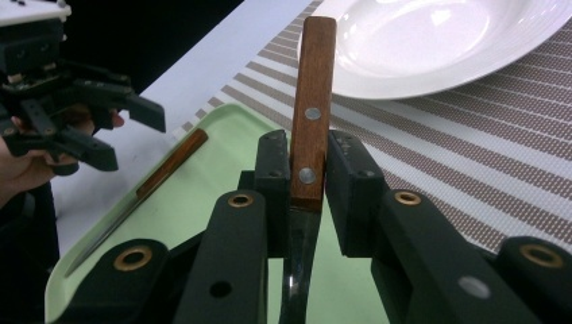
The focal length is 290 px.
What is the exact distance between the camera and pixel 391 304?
0.225 ft

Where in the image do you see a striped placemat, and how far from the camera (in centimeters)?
[472,155], 18.8 centimeters

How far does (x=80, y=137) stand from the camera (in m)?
0.207

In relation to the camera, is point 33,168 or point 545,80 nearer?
point 545,80

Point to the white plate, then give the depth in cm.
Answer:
(432, 41), 25.1 cm

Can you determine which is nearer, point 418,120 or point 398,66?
point 418,120

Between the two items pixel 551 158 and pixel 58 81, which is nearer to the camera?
pixel 551 158

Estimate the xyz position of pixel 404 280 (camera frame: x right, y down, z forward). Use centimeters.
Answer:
(2.9, 2.9, 7.0)

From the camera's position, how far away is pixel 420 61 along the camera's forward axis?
242mm

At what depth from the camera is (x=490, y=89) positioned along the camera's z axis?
20.9 cm

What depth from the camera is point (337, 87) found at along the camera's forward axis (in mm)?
231

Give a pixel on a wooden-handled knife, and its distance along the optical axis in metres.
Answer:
(135, 203), 0.314 metres

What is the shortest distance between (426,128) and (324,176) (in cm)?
15.3

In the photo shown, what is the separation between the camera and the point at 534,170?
16.8 cm

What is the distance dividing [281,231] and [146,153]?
1.114ft

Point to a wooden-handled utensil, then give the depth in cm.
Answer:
[310, 115], 10.1 cm

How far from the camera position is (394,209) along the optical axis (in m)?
0.069

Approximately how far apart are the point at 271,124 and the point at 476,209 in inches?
6.93

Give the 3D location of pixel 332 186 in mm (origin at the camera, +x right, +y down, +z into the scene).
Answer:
(15, 8, 93)

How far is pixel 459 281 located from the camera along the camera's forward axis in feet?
0.159

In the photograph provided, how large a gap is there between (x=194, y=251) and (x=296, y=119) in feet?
0.176
